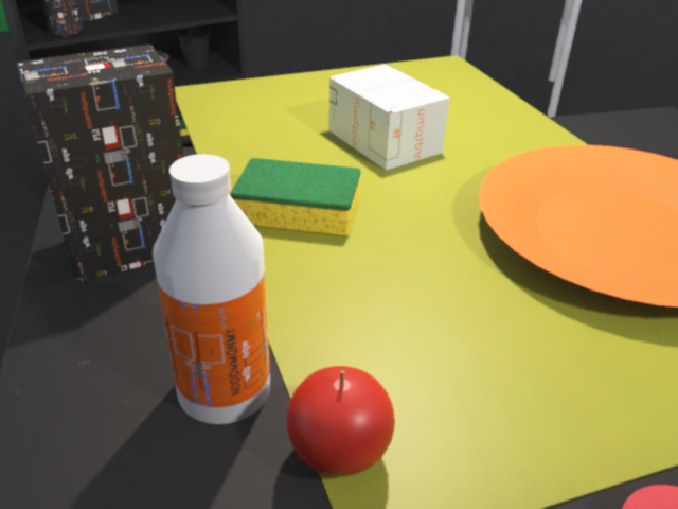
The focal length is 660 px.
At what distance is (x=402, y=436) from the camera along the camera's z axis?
400 mm

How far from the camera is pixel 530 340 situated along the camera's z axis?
0.472 metres

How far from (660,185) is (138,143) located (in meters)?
0.482

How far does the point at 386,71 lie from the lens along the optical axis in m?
0.724

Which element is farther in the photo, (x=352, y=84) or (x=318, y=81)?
(x=318, y=81)

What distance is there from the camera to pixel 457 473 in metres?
0.380

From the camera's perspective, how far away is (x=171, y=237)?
1.123 ft

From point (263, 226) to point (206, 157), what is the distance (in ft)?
0.782

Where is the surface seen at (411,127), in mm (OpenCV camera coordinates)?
(73, -127, 661)

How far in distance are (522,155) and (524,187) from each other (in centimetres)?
4.3

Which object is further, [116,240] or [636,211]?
[636,211]

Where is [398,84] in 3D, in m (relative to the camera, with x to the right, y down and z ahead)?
(0.063, -0.179, 0.694)

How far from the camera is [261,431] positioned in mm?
402

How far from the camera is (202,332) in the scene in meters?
0.361

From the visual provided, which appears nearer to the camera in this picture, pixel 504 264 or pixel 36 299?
pixel 36 299

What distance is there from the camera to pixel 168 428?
15.79 inches

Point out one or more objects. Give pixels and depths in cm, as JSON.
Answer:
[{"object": "sponge", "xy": [299, 195], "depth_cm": 56.5}, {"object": "box", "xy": [388, 116], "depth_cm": 63.9}, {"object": "bottle", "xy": [213, 296], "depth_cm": 34.6}]

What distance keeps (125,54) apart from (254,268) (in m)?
0.232
